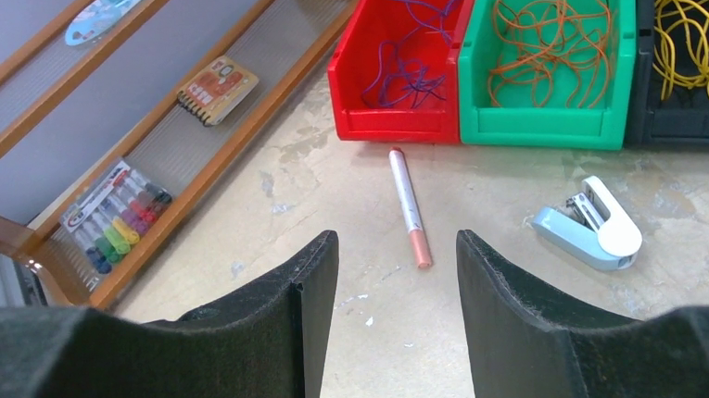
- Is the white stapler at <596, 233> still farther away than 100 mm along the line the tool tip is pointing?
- no
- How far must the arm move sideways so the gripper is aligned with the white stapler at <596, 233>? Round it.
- right by 0.13 m
